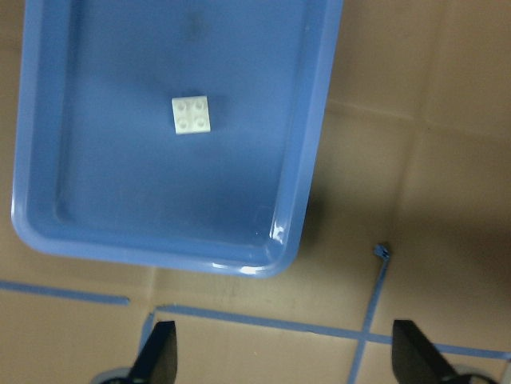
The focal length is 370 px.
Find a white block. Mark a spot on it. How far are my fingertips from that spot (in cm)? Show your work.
Where the fingertips would meet: pixel (286, 326), depth ≈ 16.0 cm
White block: pixel (190, 111), depth ≈ 34.1 cm
Forward = object depth - fingertip depth = 34.1 - 16.0 = 18.1 cm
Right of the fingertips ≈ -7.4 cm
Down from the fingertips ≈ -13.3 cm
Total distance = sqrt(forward^2 + right^2 + down^2) = sqrt(18.1^2 + (-7.4)^2 + (-13.3)^2) = 23.6 cm
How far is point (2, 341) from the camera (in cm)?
37.9
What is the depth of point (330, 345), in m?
0.419
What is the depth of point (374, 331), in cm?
42.1
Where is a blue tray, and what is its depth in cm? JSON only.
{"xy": [112, 187], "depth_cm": 36.4}
